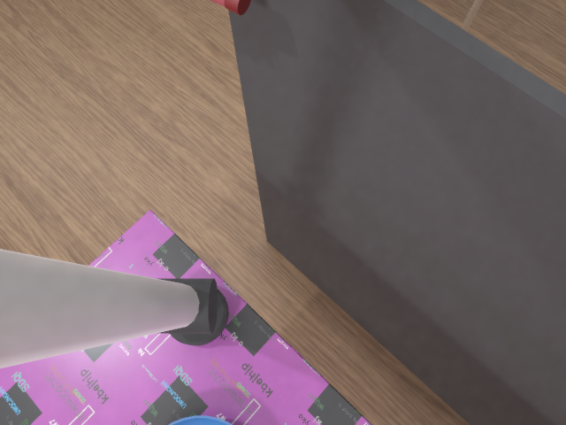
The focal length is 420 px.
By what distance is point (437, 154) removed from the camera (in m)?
0.474

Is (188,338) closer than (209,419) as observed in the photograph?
No

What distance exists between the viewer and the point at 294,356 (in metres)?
0.660

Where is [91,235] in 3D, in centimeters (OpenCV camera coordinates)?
(-75.3, 9.2, 164.5)

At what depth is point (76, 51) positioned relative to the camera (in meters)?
1.959

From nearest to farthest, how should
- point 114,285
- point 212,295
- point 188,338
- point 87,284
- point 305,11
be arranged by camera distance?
point 87,284, point 114,285, point 305,11, point 212,295, point 188,338

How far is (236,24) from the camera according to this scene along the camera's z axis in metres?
0.586

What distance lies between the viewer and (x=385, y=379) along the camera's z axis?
145.2 cm

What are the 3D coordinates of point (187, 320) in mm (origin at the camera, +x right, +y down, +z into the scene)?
(-117, 132, 513)

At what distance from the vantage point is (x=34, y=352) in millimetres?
209

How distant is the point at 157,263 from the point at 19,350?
0.532 metres

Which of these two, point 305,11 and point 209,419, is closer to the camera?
point 305,11

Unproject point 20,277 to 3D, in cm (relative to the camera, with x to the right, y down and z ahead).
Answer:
(-11.8, 2.9, 18.9)

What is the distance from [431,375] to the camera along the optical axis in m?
1.286

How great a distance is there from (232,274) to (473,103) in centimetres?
130.2

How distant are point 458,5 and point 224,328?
2.040m

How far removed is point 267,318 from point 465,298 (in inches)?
36.83

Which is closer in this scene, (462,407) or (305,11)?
(305,11)

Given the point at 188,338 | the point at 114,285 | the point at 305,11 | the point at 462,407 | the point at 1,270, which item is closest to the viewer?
the point at 1,270

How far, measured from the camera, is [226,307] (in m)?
0.662

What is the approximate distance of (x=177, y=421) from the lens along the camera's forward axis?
0.592 metres

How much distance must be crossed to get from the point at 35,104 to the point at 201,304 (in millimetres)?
1747

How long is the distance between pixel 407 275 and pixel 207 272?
38.7 centimetres
